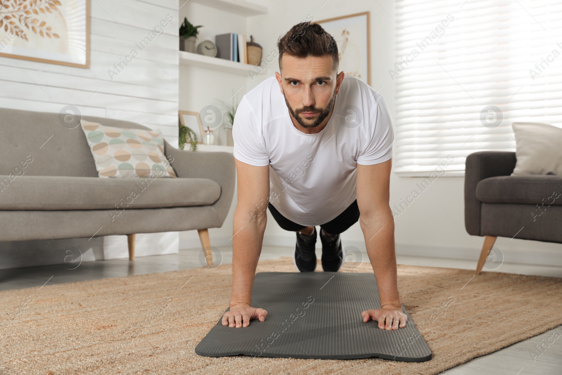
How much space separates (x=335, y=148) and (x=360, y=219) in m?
0.23

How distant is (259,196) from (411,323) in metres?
0.57

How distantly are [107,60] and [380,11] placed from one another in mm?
2103

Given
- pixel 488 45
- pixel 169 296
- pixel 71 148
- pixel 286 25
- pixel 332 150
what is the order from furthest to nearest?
pixel 286 25
pixel 488 45
pixel 71 148
pixel 169 296
pixel 332 150

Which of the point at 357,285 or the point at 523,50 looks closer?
the point at 357,285

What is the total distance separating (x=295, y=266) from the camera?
8.39 ft

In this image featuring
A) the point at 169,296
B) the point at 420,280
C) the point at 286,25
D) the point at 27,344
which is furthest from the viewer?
the point at 286,25

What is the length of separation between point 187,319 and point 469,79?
9.19ft

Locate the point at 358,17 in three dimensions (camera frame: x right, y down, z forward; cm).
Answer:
(62, -137, 404)

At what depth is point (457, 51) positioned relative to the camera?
3.56m

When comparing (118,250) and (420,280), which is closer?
(420,280)

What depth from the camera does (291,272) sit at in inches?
92.9

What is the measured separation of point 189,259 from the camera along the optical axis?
10.8 feet

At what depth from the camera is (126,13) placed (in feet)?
11.2

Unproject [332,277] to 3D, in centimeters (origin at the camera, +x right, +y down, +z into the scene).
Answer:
(22, 39, 218)

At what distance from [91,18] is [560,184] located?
284 cm

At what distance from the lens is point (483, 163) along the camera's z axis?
2604mm

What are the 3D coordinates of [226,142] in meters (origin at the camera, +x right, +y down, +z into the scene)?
(-0.48, -0.39, 4.36)

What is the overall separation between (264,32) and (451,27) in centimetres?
175

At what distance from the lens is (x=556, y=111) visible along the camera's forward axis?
3209mm

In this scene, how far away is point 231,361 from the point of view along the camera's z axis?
1.13 meters

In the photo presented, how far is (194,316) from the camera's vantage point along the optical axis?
5.22ft

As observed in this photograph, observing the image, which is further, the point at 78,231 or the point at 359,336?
the point at 78,231
